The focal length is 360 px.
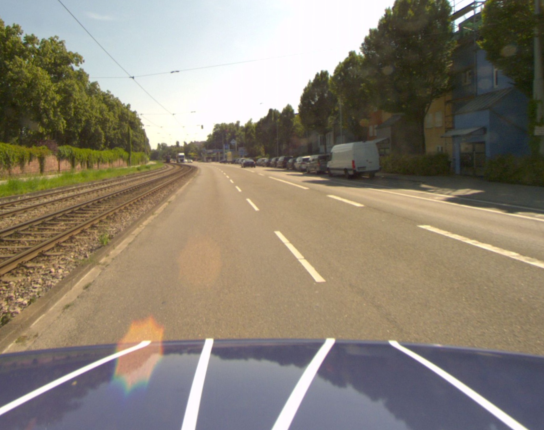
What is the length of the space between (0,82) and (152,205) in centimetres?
2832

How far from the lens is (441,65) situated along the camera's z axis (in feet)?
80.6

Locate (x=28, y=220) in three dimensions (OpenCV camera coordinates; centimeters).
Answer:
(-725, 21, 966)

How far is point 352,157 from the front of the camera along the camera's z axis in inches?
1038

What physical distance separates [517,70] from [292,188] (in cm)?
1171

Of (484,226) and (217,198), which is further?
(217,198)

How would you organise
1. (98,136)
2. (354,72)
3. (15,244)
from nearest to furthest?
(15,244) < (354,72) < (98,136)

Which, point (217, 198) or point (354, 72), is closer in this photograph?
point (217, 198)

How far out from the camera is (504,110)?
21686mm

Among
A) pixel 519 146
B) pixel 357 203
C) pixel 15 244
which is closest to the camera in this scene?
pixel 15 244

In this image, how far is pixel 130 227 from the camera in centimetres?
842

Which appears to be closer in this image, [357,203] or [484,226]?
[484,226]

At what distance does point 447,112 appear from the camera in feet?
96.9

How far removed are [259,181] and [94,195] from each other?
33.8 feet

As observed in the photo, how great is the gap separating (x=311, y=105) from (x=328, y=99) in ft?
7.27

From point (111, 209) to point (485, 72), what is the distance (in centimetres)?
2376

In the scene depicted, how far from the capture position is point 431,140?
31.8m

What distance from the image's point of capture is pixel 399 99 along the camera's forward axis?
1027 inches

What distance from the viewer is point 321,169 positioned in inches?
1376

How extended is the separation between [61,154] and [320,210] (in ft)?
105

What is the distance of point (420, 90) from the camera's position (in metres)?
25.2

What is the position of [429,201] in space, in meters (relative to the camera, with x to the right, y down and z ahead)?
(5.39, -0.59, 13.98)

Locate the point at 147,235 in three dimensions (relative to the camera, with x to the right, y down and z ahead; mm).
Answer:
(-2761, 462, 7619)
